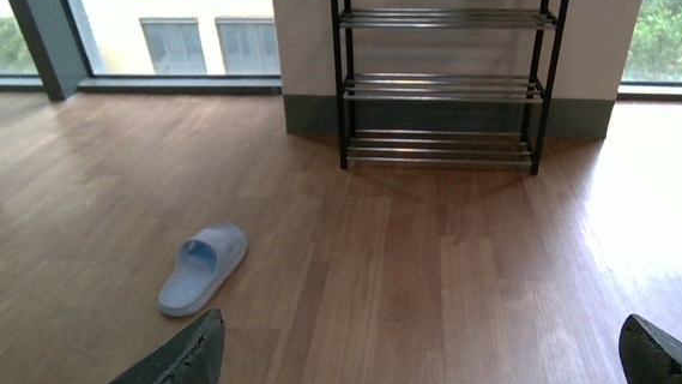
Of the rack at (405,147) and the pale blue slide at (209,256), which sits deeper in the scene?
rack
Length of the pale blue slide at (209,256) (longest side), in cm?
20
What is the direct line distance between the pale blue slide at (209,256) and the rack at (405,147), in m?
0.67
